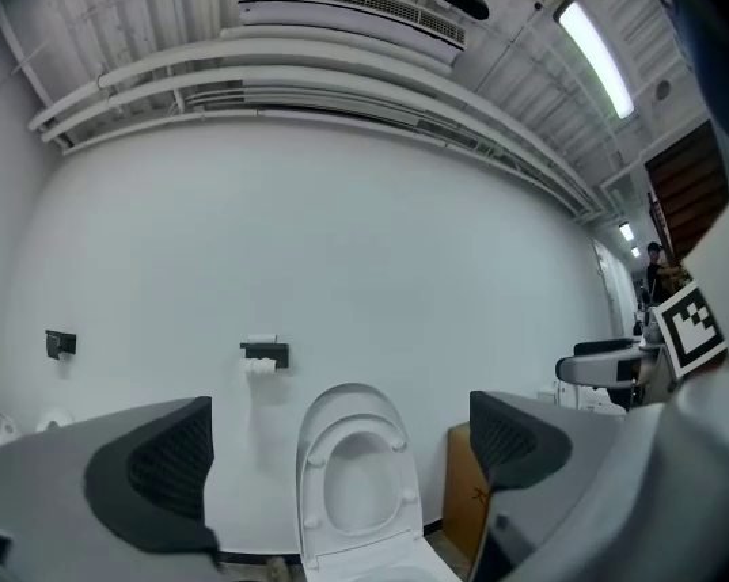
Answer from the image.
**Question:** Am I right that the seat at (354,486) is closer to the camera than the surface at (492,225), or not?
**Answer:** Yes

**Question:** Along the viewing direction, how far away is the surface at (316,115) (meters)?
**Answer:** Approximately 1.051 meters

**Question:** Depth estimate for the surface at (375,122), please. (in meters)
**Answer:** Approximately 1.181 meters

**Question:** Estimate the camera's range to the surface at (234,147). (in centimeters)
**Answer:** Approximately 92.6 centimeters

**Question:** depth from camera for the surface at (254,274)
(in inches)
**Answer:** Approximately 30.9 inches

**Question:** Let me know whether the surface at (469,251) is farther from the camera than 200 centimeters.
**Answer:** No

